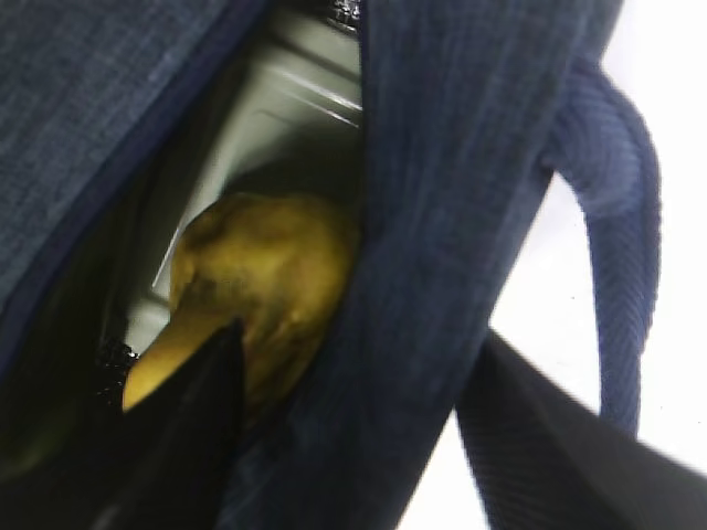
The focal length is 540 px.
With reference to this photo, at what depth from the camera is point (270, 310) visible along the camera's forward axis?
0.131 meters

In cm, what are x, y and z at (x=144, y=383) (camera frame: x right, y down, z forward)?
(-4.9, 3.2, 12.6)

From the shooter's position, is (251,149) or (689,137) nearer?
(251,149)

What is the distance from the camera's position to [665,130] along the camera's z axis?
25.9cm

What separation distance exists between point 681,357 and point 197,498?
0.272 metres

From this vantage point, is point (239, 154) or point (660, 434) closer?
point (239, 154)

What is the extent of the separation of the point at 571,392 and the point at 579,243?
0.079 m

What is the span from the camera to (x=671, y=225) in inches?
10.54

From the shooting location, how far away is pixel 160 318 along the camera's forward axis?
21.7cm

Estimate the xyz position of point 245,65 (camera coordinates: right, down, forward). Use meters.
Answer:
(-0.039, -0.064, 0.193)

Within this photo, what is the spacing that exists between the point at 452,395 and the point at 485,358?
0.037 feet

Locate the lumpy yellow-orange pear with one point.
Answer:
[265,276]

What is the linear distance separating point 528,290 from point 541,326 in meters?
0.020

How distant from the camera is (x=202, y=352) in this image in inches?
4.01

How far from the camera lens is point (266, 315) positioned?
13.1 cm

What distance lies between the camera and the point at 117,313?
213mm

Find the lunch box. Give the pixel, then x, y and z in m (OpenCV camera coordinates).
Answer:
(288,99), at (-0.024, -0.053, 0.198)

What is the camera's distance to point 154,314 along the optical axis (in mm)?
216
